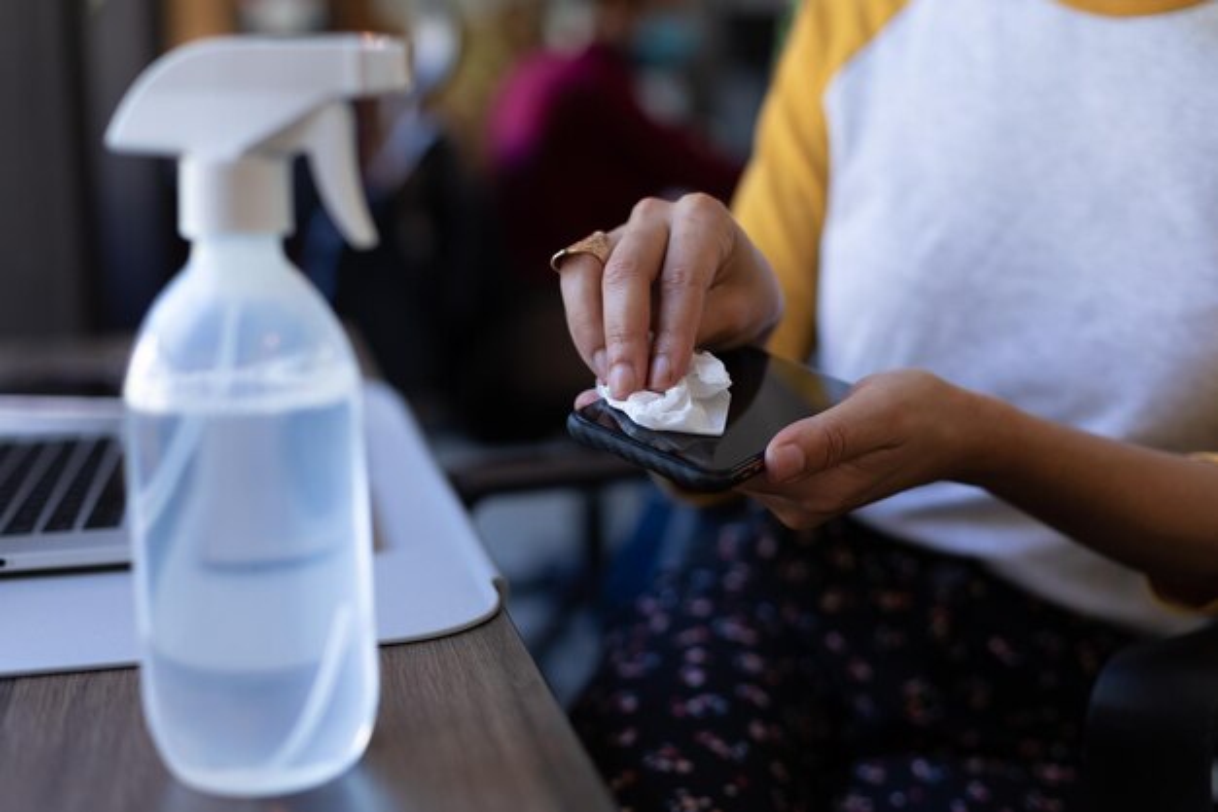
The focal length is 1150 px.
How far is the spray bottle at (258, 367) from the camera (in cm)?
38.2
